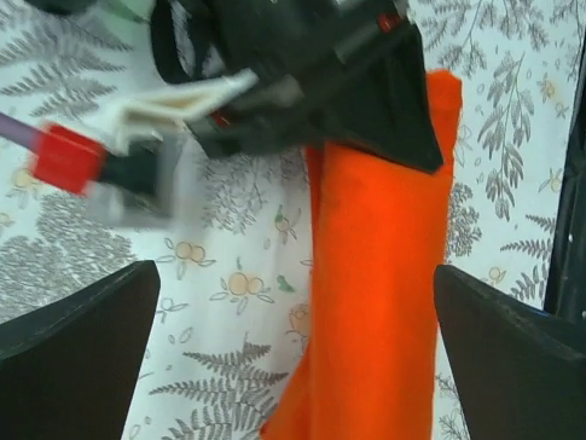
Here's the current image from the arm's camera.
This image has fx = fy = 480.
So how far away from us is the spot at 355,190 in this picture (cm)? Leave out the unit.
22.4
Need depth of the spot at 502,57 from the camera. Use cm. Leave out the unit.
30.7
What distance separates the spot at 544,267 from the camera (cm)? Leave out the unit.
30.6
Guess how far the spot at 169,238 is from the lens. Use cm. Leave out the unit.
27.1
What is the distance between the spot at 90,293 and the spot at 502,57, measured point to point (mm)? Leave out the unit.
295
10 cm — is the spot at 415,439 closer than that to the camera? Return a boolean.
false
